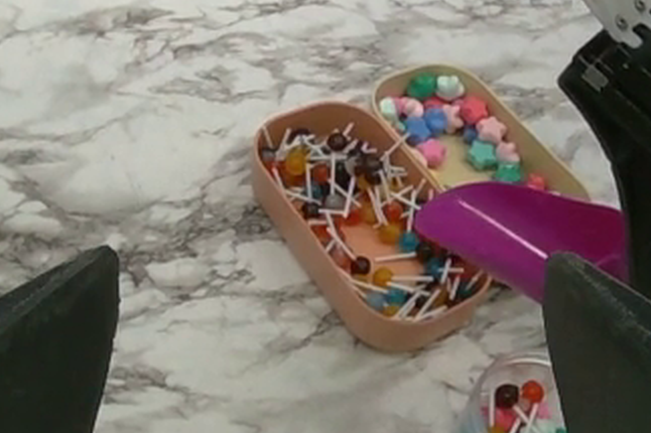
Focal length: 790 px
Query: How far am I from the purple scoop, measured at the fingertips, in centimeters?
Result: 26.2 cm
Query: In this wrist-cam shot, is the tan tray @ (383, 333) on the left or the right side of the fingers?
Result: Right
Query: Depth estimate for the tan tray @ (383, 333), please. Use centimeters.
Result: 47.9 cm
